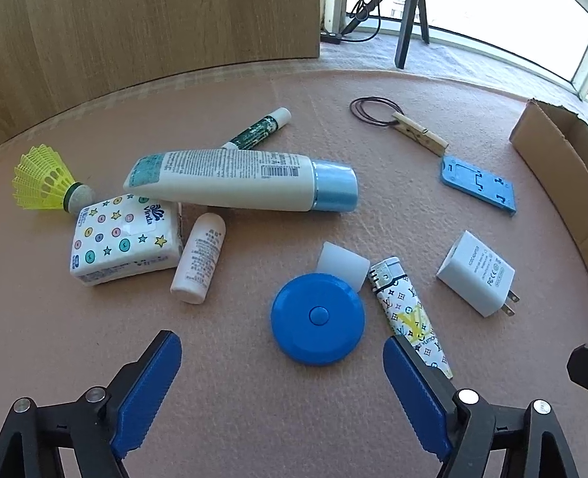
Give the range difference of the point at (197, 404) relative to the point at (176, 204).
-4.2 centimeters.
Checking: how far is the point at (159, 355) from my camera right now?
8.7 centimeters.
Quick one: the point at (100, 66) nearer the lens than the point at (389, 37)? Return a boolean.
True
